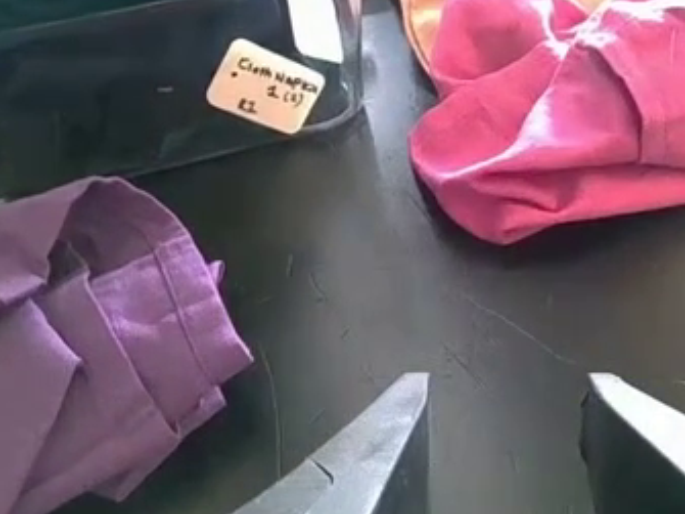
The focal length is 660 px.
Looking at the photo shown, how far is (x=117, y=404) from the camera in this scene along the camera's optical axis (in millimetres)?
215

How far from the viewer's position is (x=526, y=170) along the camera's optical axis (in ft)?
0.863

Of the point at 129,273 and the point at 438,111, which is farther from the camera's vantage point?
the point at 438,111

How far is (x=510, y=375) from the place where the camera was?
0.232m

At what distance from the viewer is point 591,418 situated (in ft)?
0.306

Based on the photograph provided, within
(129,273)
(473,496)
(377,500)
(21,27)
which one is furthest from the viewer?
(21,27)

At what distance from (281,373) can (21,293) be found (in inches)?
3.45

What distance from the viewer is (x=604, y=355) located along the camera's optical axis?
0.231 m

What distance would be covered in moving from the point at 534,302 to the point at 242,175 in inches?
6.31

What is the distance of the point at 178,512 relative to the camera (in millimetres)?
217

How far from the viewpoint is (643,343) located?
0.232 meters

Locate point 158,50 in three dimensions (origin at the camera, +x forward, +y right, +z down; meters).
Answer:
(0.305, -0.077, -0.089)

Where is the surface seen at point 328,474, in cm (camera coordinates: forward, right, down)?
(7.0, -0.1, 2.3)

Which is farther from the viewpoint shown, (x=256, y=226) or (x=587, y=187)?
(x=256, y=226)

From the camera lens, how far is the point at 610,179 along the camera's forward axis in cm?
26.2

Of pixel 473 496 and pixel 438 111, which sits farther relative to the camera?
pixel 438 111

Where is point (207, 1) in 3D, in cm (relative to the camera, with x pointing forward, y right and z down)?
(29.4, -5.5, -10.7)

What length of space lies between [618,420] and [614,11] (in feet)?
0.779

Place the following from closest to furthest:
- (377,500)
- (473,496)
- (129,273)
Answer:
(377,500) → (473,496) → (129,273)

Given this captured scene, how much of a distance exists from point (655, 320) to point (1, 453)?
0.223m

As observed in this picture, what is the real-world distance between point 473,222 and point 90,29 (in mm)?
175

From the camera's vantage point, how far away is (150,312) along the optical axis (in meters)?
0.233

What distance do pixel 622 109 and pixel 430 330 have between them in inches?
4.68
